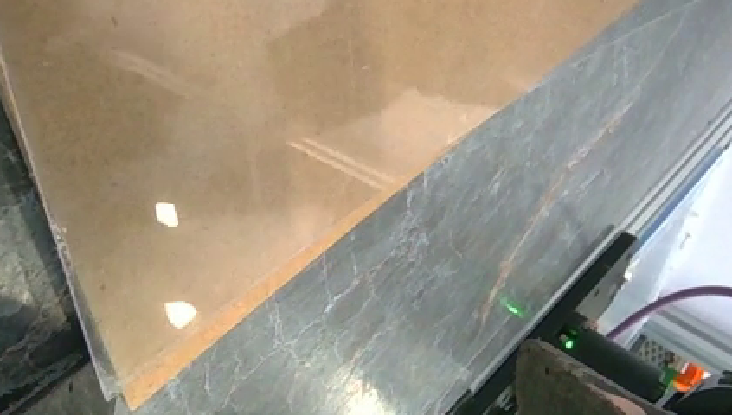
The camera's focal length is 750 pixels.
<question>Of the two, the surface at column 412, row 4 and the surface at column 251, row 12, which one is farther back? Answer in JSON.</question>
<answer>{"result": "surface at column 412, row 4"}</answer>
<question>Which is more close to camera, the surface at column 646, row 391 or the surface at column 135, row 377? Answer in JSON.</question>
<answer>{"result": "surface at column 135, row 377"}</answer>
<question>At what distance from the camera does the surface at column 111, row 127 appear? [millimeters] Answer in JSON.</question>
<answer>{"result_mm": 117}</answer>
<question>what depth is the surface at column 466, row 192 at
[millimeters] Answer in JSON.</question>
<answer>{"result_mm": 254}</answer>
<question>Tell me how far into the scene the surface at column 253, row 215 sits, measured from the camera. [millimeters] Answer in JSON.</question>
<answer>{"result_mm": 159}</answer>
